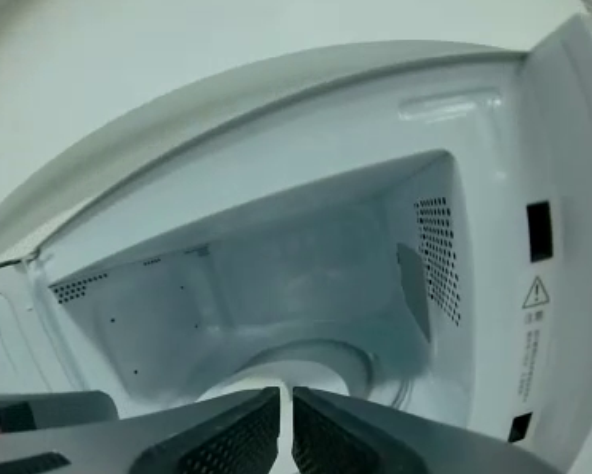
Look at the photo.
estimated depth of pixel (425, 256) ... 146 mm.
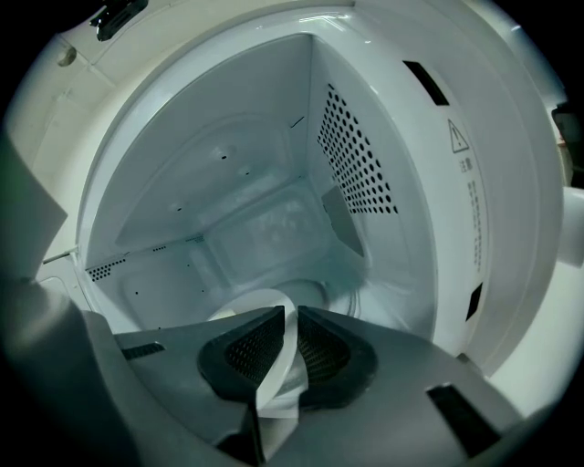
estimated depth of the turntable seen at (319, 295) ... 183 mm.
